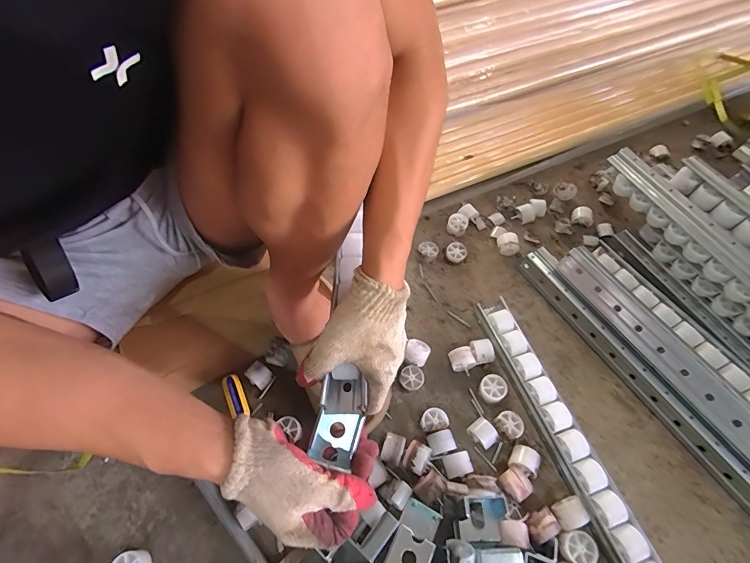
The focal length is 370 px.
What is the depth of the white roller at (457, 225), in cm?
68.1
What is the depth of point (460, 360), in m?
0.531
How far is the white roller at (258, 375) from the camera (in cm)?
52.8
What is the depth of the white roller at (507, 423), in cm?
50.3
